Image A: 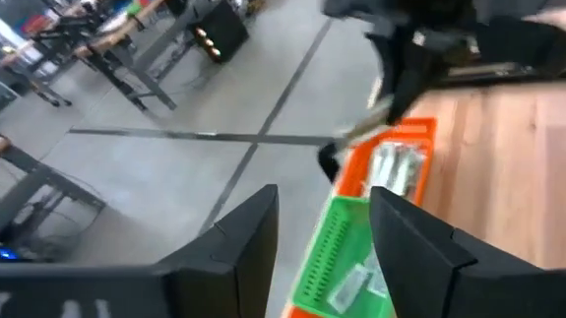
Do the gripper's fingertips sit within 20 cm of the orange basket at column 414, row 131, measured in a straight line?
no
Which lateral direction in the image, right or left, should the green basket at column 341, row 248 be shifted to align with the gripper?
left
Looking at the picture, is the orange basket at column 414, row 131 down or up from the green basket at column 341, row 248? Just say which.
up
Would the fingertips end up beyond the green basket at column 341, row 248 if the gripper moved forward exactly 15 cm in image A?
no
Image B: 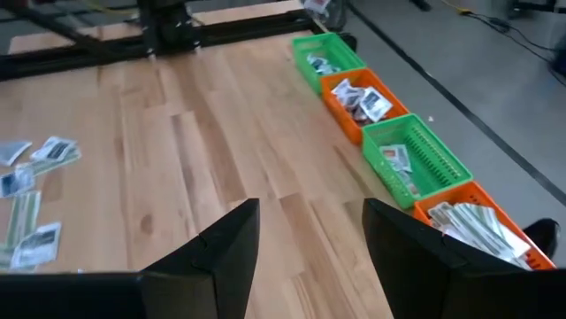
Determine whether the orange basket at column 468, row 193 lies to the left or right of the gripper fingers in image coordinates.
right
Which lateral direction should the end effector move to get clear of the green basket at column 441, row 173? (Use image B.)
left
